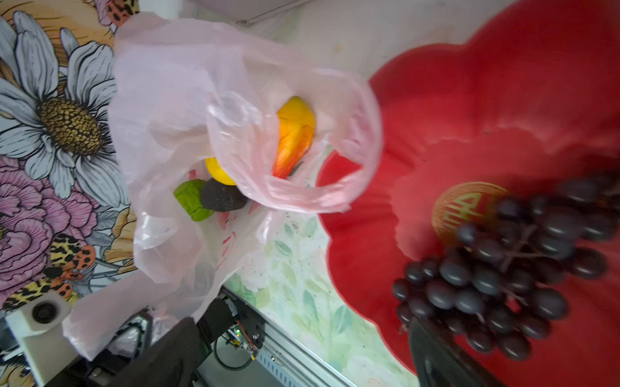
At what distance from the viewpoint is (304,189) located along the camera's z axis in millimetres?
129

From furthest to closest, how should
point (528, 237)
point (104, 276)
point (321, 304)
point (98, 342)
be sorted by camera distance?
point (104, 276) → point (321, 304) → point (98, 342) → point (528, 237)

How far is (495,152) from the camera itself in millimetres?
168

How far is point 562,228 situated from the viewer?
12.4cm

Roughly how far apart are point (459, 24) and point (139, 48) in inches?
10.01

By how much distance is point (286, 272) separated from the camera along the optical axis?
1.095 feet

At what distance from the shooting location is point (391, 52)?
194mm

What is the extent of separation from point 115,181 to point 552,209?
685 mm

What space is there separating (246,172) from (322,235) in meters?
0.163

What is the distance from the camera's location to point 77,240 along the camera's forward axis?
459mm

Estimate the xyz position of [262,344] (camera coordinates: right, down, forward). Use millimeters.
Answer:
(-93, 274, 410)

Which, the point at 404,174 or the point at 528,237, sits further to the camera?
the point at 404,174

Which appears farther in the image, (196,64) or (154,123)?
(154,123)

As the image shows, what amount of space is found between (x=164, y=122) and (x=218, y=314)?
34.2 cm

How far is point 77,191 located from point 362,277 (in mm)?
589

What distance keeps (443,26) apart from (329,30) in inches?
3.95

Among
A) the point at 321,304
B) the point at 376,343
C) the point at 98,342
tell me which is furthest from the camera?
the point at 321,304

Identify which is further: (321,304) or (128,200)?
(128,200)

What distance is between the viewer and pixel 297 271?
319mm

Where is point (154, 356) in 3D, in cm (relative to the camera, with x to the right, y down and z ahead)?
(-5.0, 4.9, 6.7)

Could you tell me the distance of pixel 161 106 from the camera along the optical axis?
0.707 feet

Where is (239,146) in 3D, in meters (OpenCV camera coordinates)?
(-0.047, -0.029, 0.146)

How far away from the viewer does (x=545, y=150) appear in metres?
0.153
